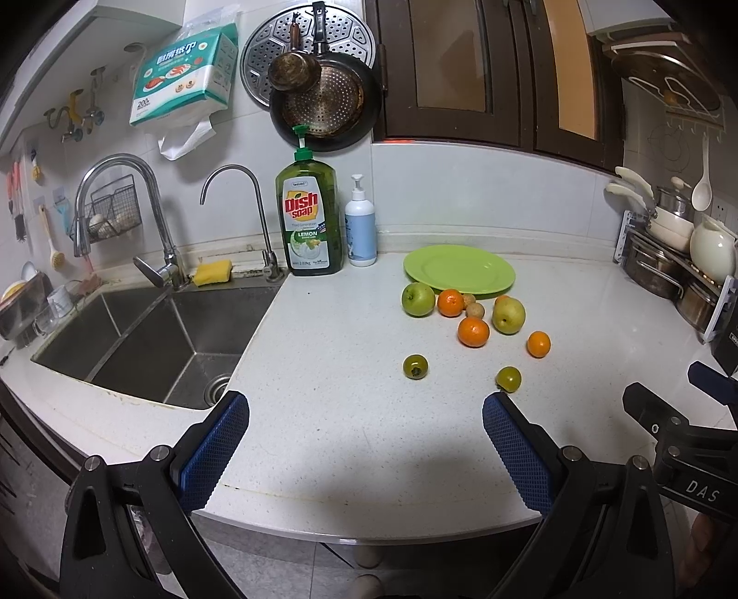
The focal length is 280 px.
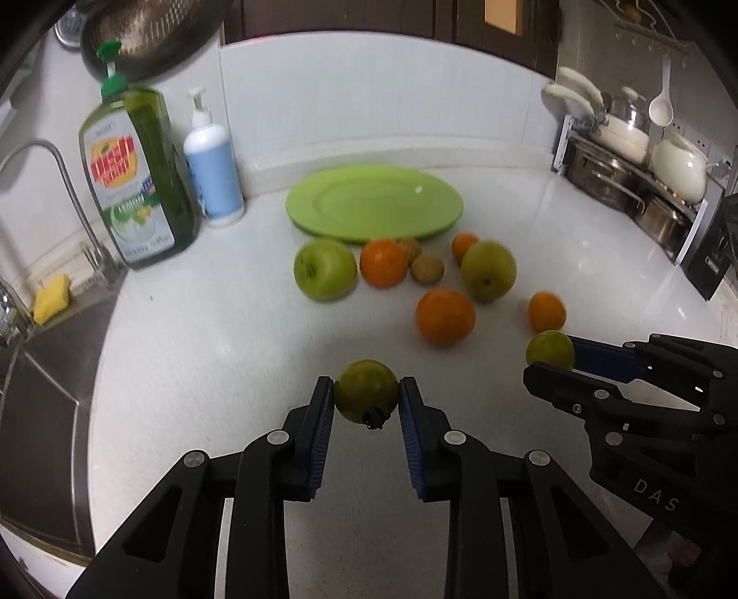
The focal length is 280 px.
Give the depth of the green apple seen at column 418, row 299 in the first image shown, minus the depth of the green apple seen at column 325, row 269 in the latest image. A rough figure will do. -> 19 centimetres
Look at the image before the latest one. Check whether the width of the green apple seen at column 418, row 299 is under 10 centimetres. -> yes
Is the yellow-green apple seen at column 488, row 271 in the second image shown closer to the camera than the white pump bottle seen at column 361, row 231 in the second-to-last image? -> yes
